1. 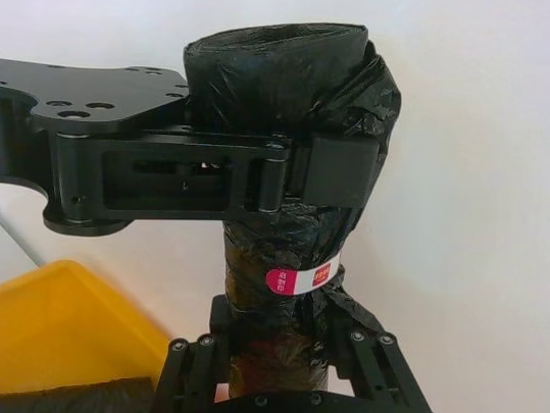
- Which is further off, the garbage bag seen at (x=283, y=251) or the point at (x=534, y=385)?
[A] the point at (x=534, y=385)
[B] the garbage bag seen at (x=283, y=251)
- [A]
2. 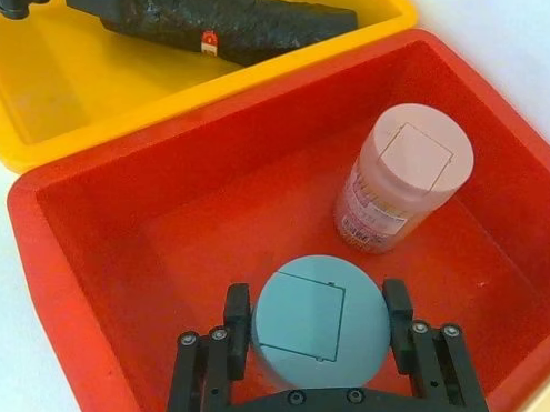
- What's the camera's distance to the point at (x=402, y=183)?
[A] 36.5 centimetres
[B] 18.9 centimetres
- [B]
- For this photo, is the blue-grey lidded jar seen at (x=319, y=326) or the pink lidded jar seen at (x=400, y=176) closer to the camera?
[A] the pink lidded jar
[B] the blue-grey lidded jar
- [B]
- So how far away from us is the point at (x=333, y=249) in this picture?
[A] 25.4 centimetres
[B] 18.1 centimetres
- [A]
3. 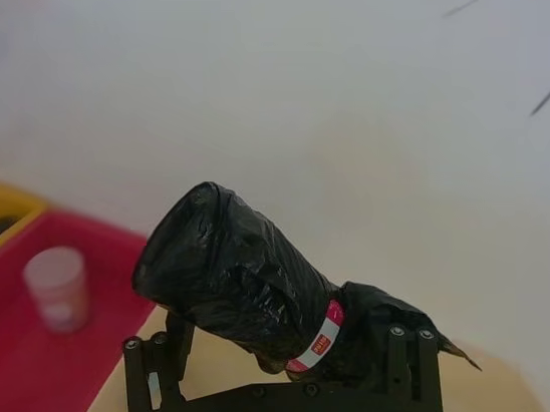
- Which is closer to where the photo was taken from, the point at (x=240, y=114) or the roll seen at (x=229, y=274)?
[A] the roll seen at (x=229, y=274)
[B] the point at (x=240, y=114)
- [A]
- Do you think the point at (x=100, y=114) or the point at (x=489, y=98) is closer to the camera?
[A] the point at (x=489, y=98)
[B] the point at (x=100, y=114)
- [A]
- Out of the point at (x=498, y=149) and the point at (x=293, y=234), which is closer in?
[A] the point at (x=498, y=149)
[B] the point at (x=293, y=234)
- [A]
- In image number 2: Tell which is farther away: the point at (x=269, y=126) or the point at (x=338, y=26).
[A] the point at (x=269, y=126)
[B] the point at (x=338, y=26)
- [B]
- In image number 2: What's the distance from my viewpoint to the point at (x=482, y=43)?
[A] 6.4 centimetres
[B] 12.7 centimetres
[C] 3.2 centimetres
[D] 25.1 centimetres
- [D]
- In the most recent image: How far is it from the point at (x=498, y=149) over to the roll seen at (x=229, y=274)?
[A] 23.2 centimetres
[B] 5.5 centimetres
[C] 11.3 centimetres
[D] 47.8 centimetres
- [A]
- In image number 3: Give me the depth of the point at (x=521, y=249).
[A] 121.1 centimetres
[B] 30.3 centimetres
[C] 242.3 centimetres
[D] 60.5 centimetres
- [B]
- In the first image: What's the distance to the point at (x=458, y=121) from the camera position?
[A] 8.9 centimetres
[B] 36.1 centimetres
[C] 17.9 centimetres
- [C]
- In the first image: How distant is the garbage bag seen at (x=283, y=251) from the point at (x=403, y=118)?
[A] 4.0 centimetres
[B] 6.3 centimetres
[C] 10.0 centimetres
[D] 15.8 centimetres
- [C]
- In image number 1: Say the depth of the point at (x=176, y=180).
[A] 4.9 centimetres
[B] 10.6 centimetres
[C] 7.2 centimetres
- [B]
